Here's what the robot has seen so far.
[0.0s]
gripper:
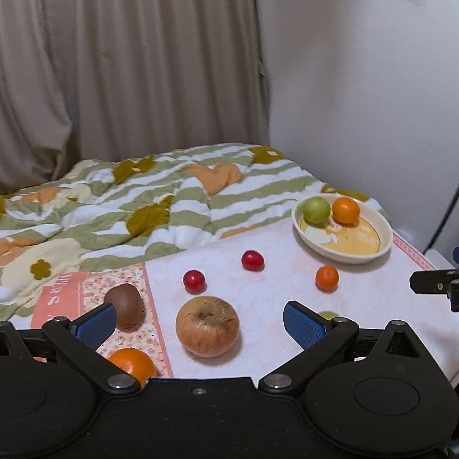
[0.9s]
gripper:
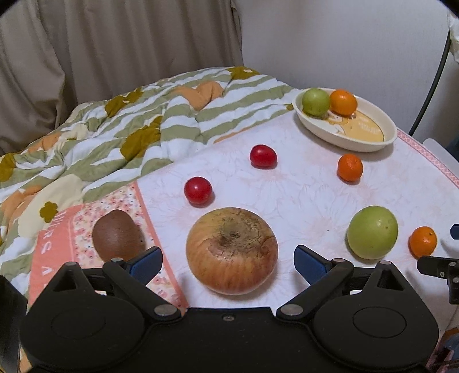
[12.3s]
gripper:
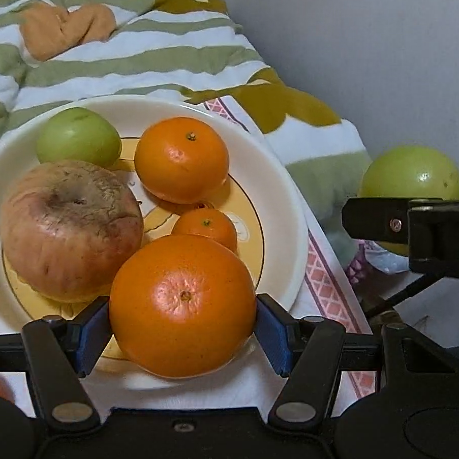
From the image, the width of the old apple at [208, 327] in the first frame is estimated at 7.0 cm.
